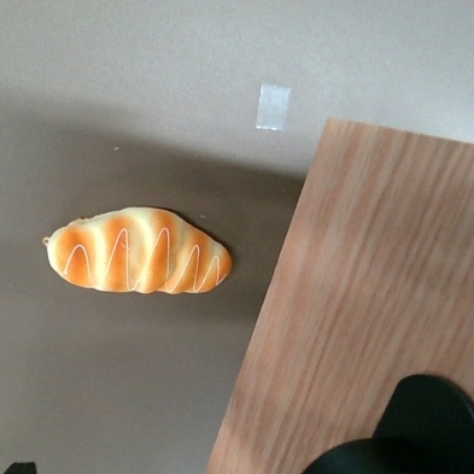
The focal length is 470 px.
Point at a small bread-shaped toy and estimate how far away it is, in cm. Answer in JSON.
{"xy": [145, 250], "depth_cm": 31.5}
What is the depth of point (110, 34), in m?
0.287
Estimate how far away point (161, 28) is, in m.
0.295
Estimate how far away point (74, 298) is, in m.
0.351
